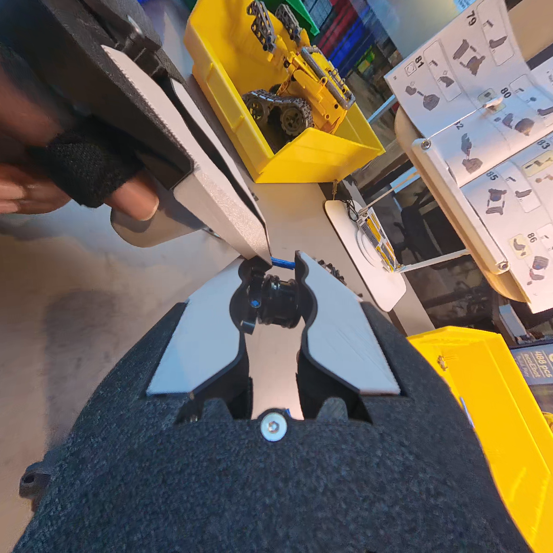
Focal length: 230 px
camera proximity the point at (94,131) vs the point at (492,16): point at (94,131)
shallower of the point at (29,178) and the point at (246,99): point at (29,178)
range the point at (29,178) to the point at (492,16) (centimeters): 47.4
depth of the point at (527,193) (centimeters): 29.2
range to the point at (442,51) (centimeters): 29.1
camera range to the point at (284,408) (centimeters): 20.6
spatial distance the point at (284,408) to the point at (94,131) (centimeters): 22.1
